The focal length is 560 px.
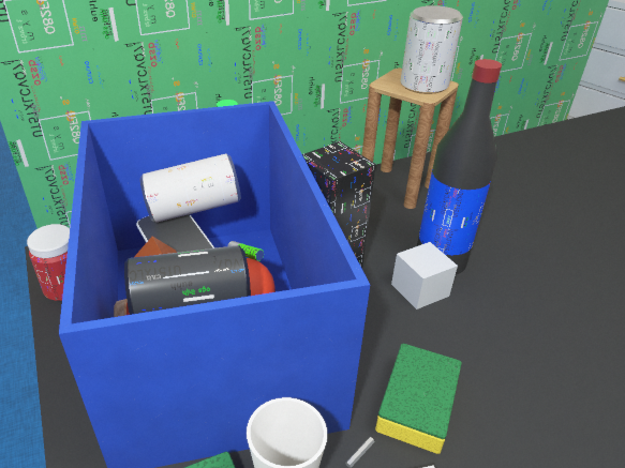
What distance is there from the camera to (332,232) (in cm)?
54.2

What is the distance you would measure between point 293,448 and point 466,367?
10.06 inches

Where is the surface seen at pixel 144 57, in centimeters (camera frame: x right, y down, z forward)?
(-34.0, -35.9, 110.2)

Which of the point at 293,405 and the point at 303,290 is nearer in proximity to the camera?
the point at 303,290

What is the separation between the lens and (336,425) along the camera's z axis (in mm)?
608

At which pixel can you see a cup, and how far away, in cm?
(286,444), 55.6 cm

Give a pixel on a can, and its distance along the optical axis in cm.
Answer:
(430,48), 82.1 cm

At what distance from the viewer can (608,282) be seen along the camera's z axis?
0.834 m

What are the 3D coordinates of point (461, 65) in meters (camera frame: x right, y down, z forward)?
(0.384, -0.436, 1.488)

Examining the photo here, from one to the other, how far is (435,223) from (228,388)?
396 mm

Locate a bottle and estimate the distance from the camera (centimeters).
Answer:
[462,171], 72.2 centimeters

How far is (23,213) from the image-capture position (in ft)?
6.297

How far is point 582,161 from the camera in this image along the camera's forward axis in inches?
43.47

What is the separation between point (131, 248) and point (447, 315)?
0.476 meters

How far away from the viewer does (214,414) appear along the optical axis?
21.27 inches

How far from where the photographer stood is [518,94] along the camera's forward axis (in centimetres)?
164.4

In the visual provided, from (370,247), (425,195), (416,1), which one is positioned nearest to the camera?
(370,247)

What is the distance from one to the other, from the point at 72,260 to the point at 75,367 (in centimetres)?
10.0

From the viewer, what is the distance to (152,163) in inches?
30.10

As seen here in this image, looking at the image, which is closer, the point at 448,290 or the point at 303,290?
the point at 303,290
